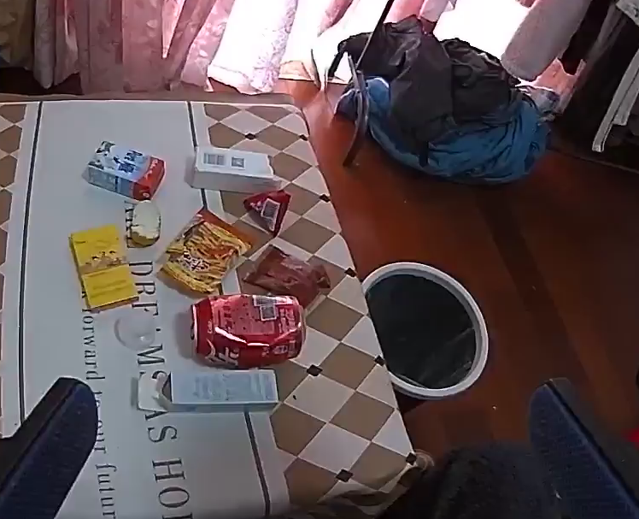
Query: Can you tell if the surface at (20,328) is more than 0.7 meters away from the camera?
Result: no
